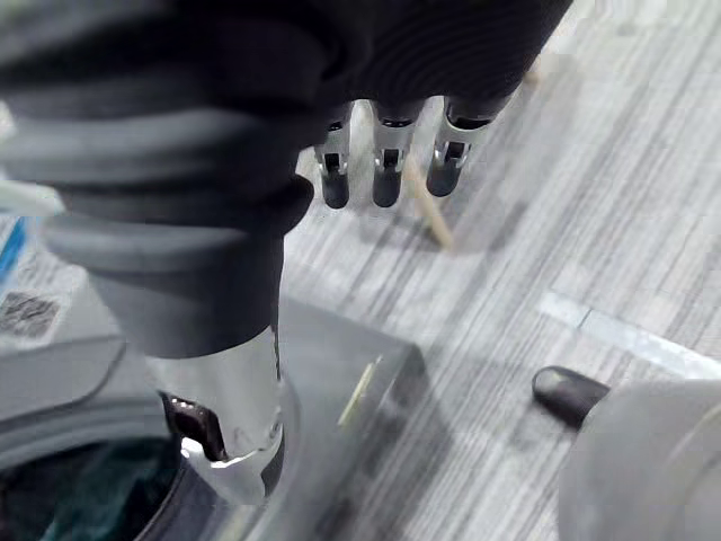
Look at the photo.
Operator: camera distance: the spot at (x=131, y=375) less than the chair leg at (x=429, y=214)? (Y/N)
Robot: Y
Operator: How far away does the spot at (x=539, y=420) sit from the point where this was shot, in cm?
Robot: Approximately 49.2 cm
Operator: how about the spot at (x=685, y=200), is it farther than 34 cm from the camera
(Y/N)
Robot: Y
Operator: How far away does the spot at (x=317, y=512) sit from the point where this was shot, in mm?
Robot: Approximately 572 mm
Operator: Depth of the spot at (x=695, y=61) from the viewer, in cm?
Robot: Approximately 50.6 cm
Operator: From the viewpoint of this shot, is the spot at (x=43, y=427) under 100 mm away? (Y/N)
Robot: N
